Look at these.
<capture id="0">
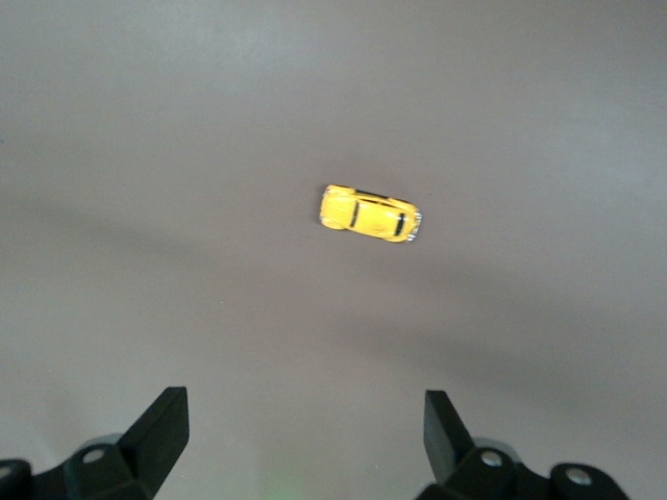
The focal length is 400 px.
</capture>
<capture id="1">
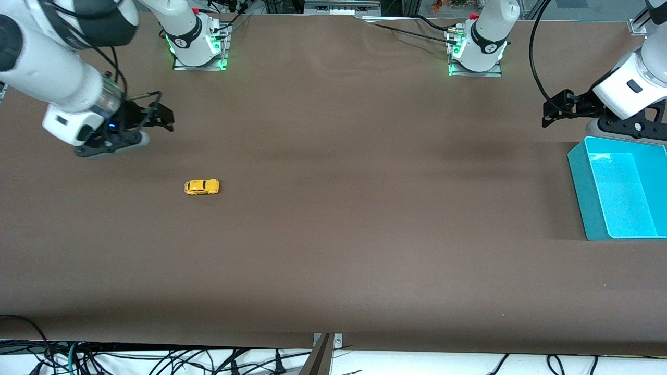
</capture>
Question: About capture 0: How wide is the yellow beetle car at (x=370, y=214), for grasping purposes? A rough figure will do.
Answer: about 0.05m

